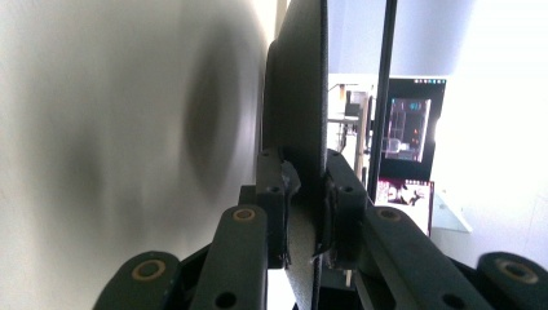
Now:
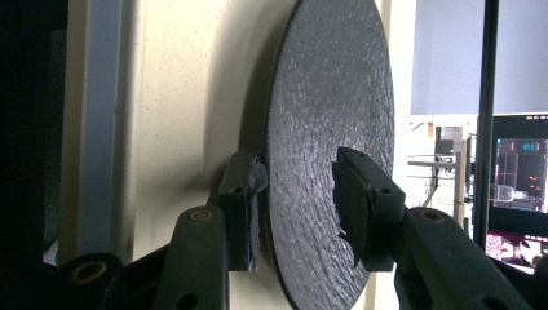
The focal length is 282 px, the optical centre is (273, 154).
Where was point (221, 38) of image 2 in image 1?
out of view
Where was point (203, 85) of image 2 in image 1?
out of view
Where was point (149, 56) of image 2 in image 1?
out of view
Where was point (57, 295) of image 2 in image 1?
on the gripper
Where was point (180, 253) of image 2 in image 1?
on the gripper
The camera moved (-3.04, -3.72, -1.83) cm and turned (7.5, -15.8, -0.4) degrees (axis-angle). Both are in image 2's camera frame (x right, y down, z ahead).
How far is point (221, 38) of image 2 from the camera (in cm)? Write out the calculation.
Match in image 1: out of view, so can't triangulate
Depth by eye ≈ 11.2 cm
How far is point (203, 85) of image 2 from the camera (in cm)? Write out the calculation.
Match in image 1: out of view, so can't triangulate
Depth by eye ≈ 10.5 cm
